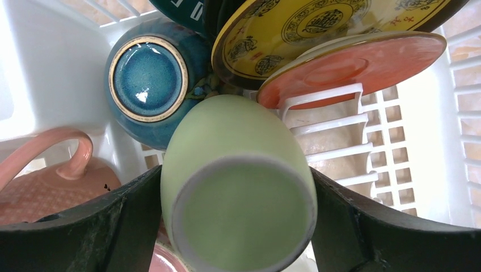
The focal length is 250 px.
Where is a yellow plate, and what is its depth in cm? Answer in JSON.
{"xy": [274, 28], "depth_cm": 14.9}
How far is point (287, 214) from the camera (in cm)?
9.6
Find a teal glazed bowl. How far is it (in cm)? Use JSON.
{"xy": [159, 76], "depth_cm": 17.4}
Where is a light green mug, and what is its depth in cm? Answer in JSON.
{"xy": [239, 206], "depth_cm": 9.4}
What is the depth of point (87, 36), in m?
0.209
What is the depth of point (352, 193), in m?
0.101
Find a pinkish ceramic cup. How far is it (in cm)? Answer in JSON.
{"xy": [47, 191], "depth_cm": 17.3}
